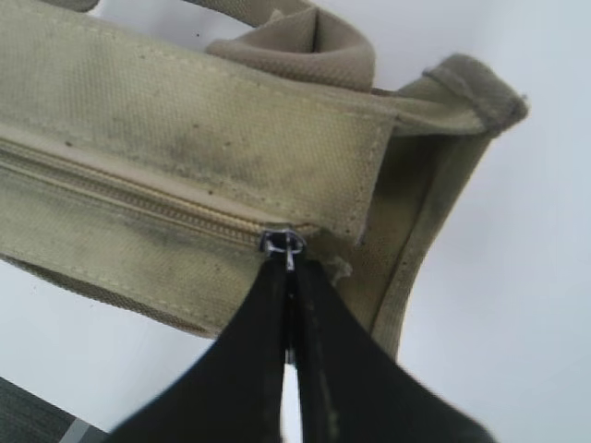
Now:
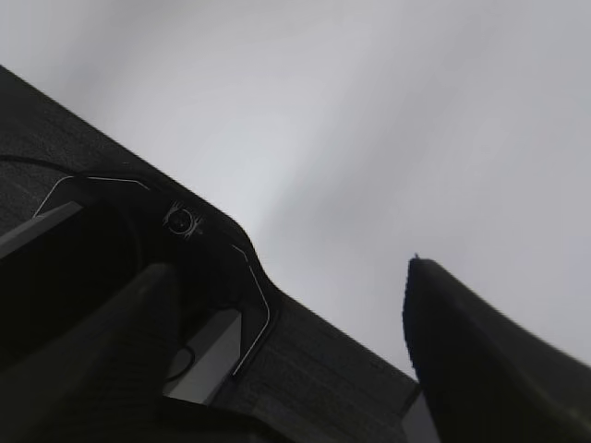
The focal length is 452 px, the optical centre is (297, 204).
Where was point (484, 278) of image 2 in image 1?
out of view
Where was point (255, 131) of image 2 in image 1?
out of view
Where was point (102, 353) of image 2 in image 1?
on the gripper
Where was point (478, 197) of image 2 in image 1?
out of view
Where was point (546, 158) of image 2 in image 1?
out of view
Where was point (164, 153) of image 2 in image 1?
out of view
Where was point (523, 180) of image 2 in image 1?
out of view
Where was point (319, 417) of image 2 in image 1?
out of view
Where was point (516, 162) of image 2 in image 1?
out of view
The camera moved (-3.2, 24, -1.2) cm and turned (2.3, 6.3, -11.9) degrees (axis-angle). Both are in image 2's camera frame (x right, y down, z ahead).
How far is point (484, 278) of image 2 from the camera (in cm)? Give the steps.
Match in image 1: out of view, so can't triangulate
Depth by eye ≈ 31.3 cm
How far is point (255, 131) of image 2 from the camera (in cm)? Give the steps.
Match in image 1: out of view, so can't triangulate
Depth by eye ≈ 32.1 cm
